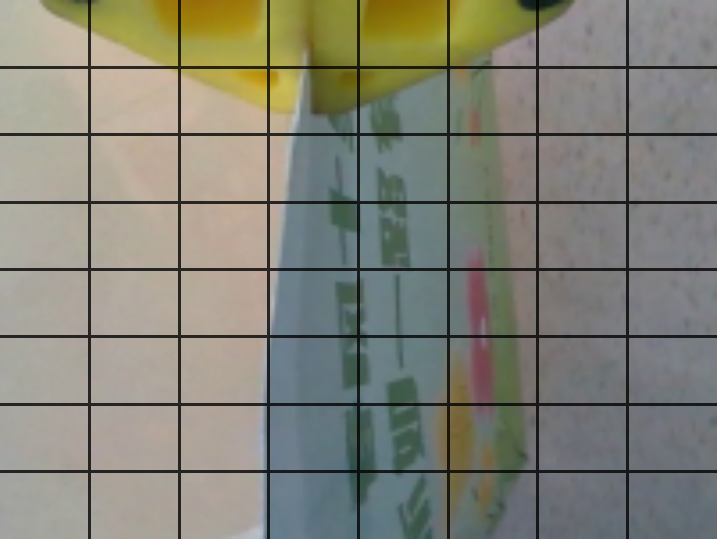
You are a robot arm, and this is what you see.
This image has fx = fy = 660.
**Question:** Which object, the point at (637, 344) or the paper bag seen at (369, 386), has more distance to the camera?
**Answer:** the point at (637, 344)

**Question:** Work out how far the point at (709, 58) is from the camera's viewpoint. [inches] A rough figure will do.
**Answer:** roughly 13 inches

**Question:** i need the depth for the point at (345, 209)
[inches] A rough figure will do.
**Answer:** roughly 4 inches

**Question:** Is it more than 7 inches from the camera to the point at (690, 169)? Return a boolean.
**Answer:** true

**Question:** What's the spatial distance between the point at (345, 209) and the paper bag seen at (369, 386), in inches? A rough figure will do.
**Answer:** roughly 1 inch

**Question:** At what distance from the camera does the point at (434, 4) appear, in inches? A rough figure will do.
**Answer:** roughly 3 inches

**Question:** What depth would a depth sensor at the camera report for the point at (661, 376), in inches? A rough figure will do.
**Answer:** roughly 13 inches

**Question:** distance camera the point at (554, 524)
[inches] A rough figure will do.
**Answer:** roughly 14 inches

